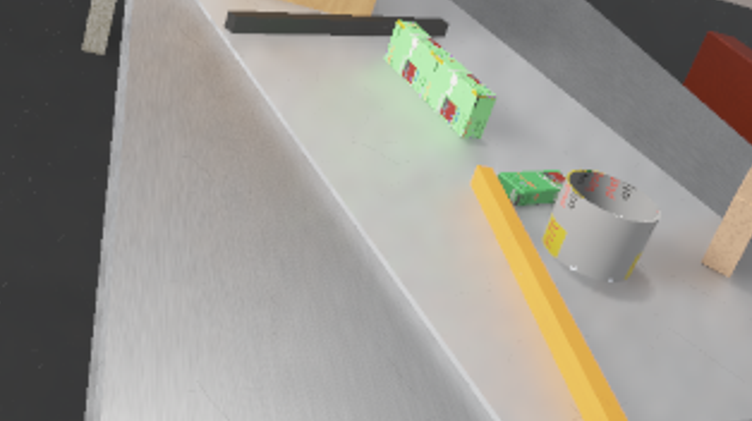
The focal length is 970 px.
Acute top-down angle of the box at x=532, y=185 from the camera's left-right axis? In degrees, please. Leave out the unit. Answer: 36
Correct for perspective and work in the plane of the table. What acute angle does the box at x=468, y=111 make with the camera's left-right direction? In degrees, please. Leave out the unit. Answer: 64
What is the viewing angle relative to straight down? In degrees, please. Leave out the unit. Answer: 63
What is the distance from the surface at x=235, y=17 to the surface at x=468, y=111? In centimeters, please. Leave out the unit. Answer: 16.6
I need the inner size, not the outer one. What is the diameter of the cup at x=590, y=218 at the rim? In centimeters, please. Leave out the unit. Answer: 4.8
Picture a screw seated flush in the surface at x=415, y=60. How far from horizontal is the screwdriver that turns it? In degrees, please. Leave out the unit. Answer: 1
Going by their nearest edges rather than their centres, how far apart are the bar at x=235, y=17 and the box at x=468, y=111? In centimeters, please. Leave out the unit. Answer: 4.0
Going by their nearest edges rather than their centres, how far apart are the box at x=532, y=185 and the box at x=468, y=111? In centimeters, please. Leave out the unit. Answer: 5.3
